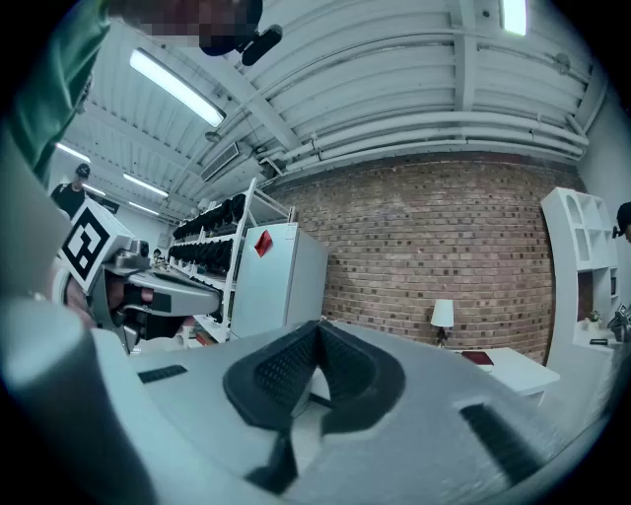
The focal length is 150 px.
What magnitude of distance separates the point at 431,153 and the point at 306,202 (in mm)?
1526

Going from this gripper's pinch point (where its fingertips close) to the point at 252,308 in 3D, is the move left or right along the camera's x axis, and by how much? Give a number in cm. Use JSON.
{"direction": "left", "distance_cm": 42.5}

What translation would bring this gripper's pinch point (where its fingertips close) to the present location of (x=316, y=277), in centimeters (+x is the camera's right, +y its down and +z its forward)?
(0.8, 18.0, 107.9)

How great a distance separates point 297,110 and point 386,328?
7.754 ft

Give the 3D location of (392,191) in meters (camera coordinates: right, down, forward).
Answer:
(0.730, -0.546, 1.293)

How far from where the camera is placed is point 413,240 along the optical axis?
1104mm

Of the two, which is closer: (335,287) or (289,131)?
(335,287)

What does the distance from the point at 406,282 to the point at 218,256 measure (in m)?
1.507

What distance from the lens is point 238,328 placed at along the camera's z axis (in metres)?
0.951

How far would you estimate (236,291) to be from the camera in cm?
104.8

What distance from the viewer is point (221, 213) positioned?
127.6 centimetres

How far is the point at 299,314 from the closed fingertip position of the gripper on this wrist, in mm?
937

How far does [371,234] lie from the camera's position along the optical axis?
1.301 m

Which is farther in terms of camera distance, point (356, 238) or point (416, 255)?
point (356, 238)

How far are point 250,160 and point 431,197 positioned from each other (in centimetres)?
218.3

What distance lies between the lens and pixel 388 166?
1376 mm

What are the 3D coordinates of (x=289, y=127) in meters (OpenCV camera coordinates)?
(-0.343, -1.514, 1.551)

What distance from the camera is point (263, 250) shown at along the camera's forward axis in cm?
98.8

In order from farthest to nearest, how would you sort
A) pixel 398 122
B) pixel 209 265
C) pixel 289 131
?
pixel 289 131 > pixel 209 265 > pixel 398 122

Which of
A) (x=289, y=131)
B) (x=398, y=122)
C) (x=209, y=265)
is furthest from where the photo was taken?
(x=289, y=131)

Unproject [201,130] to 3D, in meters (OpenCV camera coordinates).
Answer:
(-1.705, -1.748, 1.524)

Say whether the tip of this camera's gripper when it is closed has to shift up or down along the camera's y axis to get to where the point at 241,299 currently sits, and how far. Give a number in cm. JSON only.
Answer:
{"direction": "down", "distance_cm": 32.2}

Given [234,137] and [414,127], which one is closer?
[414,127]

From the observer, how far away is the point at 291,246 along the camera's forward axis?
2.942 feet

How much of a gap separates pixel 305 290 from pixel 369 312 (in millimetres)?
569

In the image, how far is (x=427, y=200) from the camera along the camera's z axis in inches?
43.71

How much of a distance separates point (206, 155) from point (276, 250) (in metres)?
2.561
